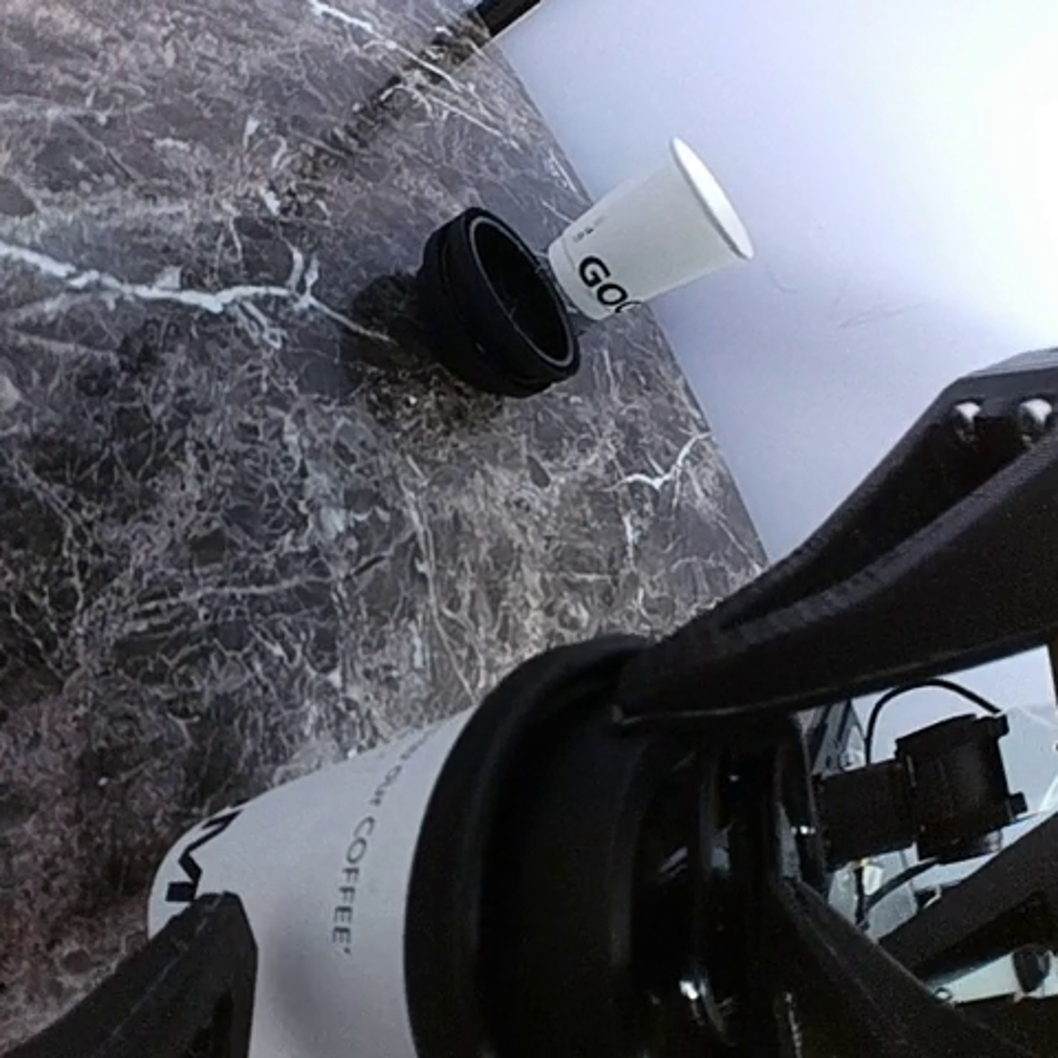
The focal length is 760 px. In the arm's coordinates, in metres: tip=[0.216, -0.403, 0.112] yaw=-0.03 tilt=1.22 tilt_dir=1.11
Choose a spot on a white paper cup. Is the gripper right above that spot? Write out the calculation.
White paper cup: at (666, 230)
Where the gripper would land: (501, 933)
Offset right in the picture ≈ 0.168 m
Offset up in the picture ≈ 0.369 m
Picture right, in the arm's axes = (cos(yaw), sin(yaw)) = (cos(-0.03), sin(-0.03)) = (1.000, -0.030)
Picture up, in the arm's axes = (-sin(yaw), cos(yaw)) = (0.030, 1.000)
Move = offset right × picture right + offset up × picture up = 0.168 × (1.000, -0.030) + 0.369 × (0.030, 1.000) = (0.179, 0.364) m
Target = tip + move = (0.216, -0.403) + (0.179, 0.364) = (0.395, -0.039) m
Distance to move = √(0.179² + 0.364²) = 0.406 m
Lined up (within 0.02 m)? 0.406 ≥ 0.02, so no
